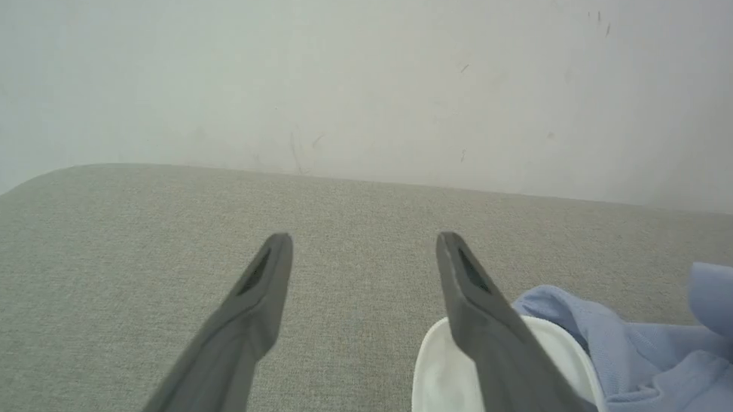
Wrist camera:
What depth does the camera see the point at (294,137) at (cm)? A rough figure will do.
59cm
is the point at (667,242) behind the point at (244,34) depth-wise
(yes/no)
no
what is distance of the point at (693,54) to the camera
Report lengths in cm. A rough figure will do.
49cm
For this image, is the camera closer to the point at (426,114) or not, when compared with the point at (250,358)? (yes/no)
no
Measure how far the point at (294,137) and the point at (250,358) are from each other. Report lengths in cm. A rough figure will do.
54cm
